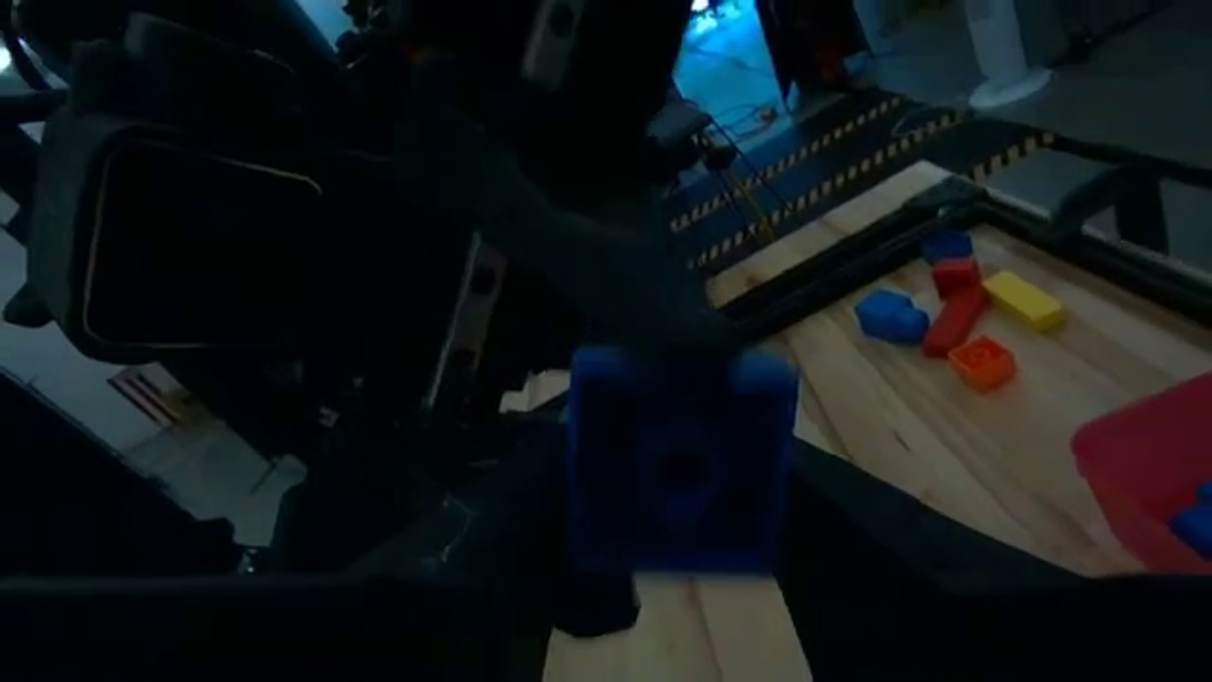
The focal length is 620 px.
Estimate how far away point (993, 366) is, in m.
0.445
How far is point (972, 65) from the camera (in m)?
2.848
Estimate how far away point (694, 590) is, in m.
0.454
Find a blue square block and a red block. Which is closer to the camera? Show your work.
Blue square block: at (684, 419), depth ≈ 8.3 cm
Red block: at (949, 332), depth ≈ 49.9 cm
Comparison: 8.3 < 49.9
Closer to the camera: blue square block
